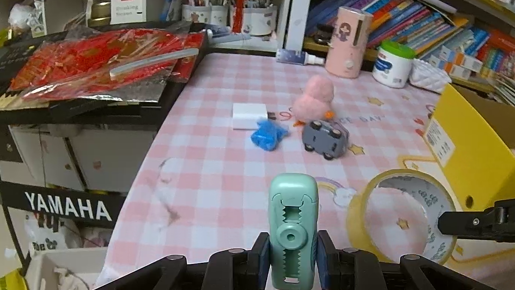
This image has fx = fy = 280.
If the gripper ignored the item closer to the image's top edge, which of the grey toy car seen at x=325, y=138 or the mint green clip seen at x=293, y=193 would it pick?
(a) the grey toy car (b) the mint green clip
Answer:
b
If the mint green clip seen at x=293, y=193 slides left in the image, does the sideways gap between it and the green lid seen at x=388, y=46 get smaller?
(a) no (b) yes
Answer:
a
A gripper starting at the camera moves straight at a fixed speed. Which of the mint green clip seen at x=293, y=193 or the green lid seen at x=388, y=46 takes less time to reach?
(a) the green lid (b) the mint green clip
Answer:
b
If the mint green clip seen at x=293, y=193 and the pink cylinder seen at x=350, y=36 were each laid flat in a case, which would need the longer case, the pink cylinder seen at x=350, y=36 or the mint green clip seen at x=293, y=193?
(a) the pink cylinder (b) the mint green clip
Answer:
a
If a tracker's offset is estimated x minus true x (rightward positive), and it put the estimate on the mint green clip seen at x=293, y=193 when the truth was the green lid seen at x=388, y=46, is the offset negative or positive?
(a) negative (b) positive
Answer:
a
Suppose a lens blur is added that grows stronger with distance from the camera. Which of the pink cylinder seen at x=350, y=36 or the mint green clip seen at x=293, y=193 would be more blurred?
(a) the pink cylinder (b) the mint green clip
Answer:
a
